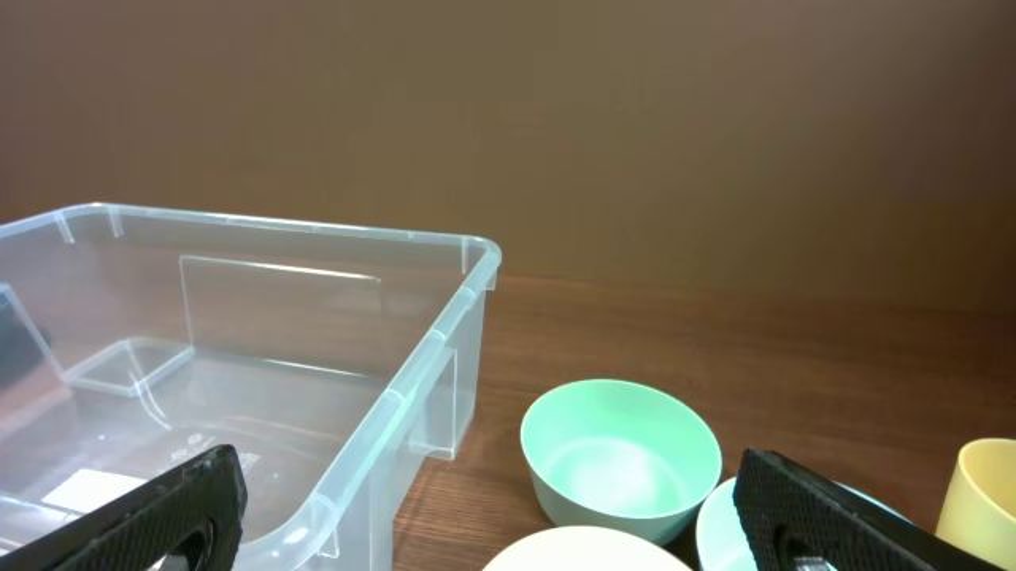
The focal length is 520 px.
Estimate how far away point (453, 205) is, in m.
0.618
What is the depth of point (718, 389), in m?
0.437
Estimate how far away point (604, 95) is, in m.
0.541
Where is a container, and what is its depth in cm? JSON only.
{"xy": [270, 335], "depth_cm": 44.8}
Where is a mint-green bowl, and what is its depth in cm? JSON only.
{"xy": [619, 444], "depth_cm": 36.3}
